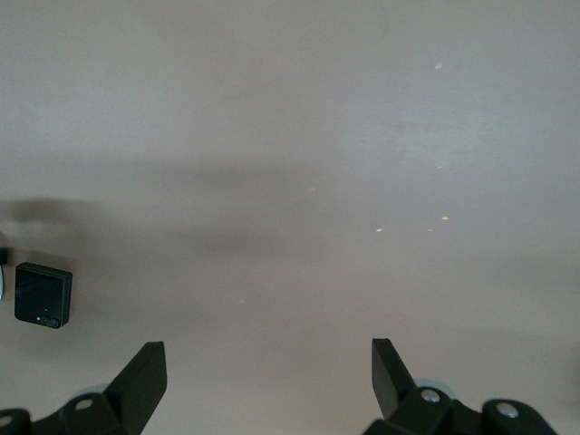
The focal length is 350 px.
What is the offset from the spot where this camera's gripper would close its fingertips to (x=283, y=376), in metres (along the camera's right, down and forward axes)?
(-0.002, 0.164, 0.332)

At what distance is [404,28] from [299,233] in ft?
0.886

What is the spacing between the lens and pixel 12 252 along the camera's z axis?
0.493 metres

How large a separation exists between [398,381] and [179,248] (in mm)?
403

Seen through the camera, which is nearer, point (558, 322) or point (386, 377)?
point (386, 377)

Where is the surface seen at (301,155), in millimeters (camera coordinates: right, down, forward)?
(11, -79, 435)

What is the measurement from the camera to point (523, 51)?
0.390m

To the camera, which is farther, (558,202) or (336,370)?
(336,370)

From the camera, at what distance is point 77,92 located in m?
0.442

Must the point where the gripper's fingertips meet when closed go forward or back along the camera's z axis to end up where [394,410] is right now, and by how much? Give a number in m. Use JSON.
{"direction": "back", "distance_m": 0.062}

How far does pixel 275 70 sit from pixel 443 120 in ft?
0.684

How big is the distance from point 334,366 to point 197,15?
483 millimetres

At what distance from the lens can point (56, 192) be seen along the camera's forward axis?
0.471m

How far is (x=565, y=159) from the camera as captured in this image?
0.409 metres

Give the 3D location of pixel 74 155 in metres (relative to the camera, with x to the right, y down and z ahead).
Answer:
(-0.287, -0.084, 0.459)

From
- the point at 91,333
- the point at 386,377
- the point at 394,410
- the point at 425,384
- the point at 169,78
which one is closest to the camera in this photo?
the point at 394,410

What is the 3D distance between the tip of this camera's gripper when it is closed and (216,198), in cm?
31.6

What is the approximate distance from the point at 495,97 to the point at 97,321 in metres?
0.601

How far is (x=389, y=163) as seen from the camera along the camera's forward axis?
16.83 inches

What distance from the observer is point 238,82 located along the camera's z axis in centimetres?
42.3

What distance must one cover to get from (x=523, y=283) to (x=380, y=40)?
34.8cm

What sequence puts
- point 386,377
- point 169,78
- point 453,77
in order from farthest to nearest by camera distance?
point 169,78, point 453,77, point 386,377

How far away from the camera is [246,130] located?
1.423 ft

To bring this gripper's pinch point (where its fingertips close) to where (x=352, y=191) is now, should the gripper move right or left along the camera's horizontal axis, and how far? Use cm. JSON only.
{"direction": "right", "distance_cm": 8.5}

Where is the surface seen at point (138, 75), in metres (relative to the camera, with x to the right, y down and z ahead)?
(-0.191, -0.178, 0.431)

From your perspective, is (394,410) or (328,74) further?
(328,74)

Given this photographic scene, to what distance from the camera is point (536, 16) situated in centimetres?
38.3
